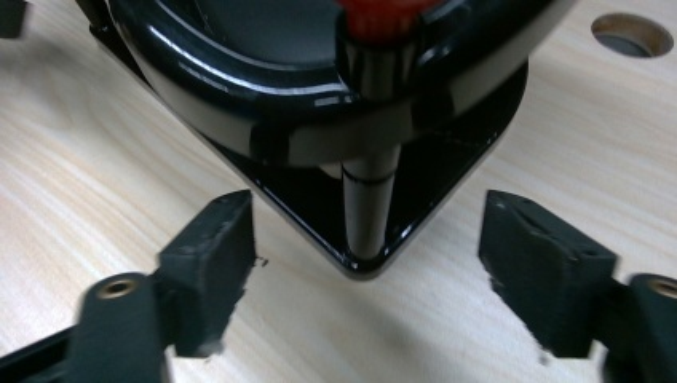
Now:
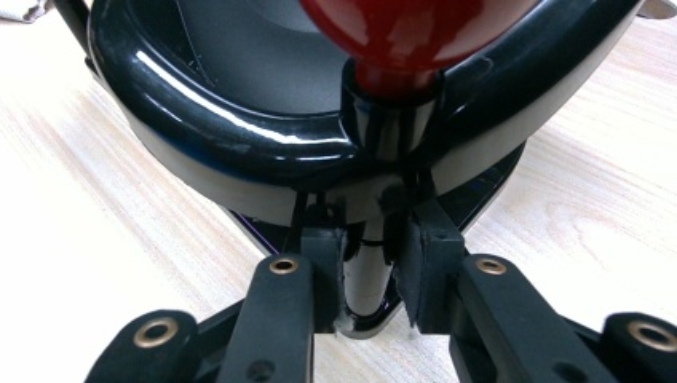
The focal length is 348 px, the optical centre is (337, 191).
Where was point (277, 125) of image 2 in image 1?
moved
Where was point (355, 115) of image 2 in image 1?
on the gripper
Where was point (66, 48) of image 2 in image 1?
out of view
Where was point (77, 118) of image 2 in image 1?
out of view
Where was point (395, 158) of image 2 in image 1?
on the gripper
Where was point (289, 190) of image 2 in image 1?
on the gripper
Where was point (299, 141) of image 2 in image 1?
moved
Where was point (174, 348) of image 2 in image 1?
on the gripper
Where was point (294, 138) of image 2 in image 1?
moved
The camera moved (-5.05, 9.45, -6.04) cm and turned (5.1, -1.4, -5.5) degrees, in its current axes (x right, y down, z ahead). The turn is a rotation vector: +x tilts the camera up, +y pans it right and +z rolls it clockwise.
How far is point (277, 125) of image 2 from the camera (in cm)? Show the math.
Same point in image 1: it moved, so can't triangulate
Estimated depth ≈ 6.8 cm
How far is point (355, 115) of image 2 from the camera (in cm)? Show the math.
Same point in image 1: it moves with the camera, so can't triangulate
Estimated depth ≈ 5.9 cm
